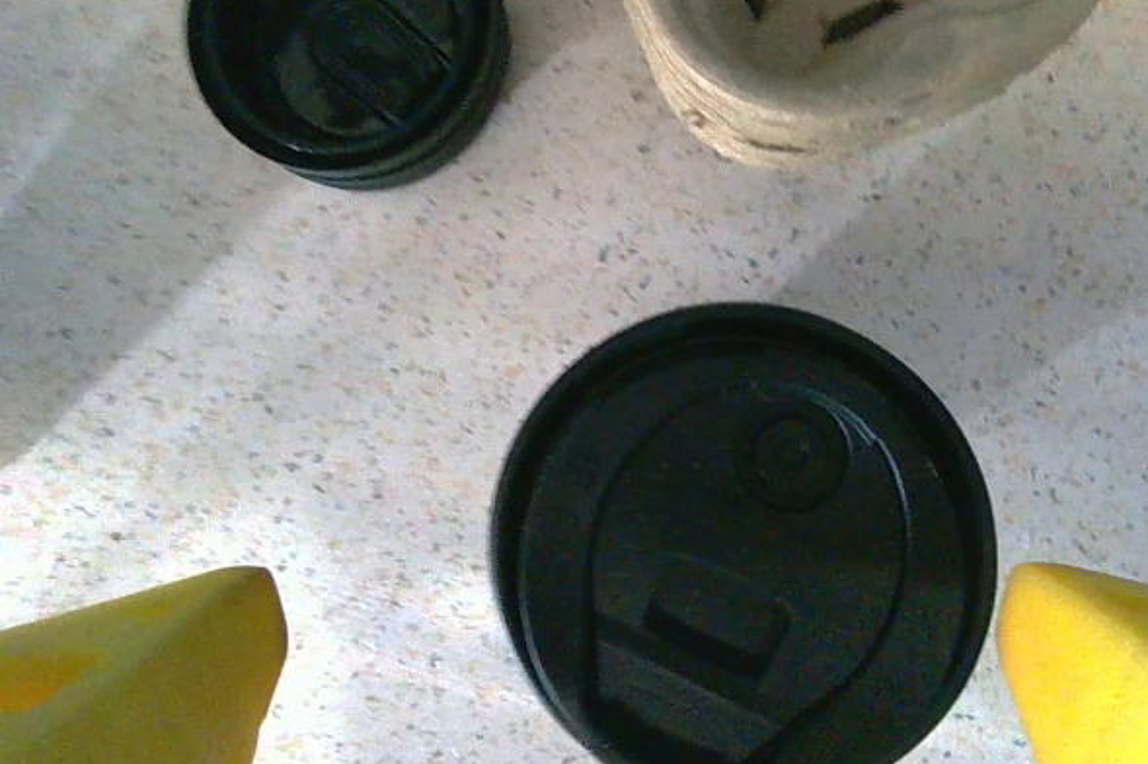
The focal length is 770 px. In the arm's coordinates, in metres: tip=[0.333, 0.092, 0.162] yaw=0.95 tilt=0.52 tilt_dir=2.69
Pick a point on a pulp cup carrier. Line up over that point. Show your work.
Pulp cup carrier: pixel (858, 41)
Going straight down, the gripper lands at: (655, 544)
Error right in the picture ≈ 0.042 m
Error up in the picture ≈ 0.099 m
Picture right, in the arm's axes = (cos(yaw), sin(yaw)) = (cos(0.95), sin(0.95)) = (0.582, 0.813)
Picture up, in the arm's axes = (-sin(yaw), cos(yaw)) = (-0.813, 0.582)
Move = error right × picture right + error up × picture up = 0.042 × (0.582, 0.813) + 0.099 × (-0.813, 0.582) = (-0.056, 0.092) m
New position = tip + move = (0.333, 0.092) + (-0.056, 0.092) = (0.277, 0.184) m
Distance to move = √((-0.056)² + 0.092²) = 0.108 m
Lined up to begin with (within 0.02 m)? 0.108 ≥ 0.02, so no
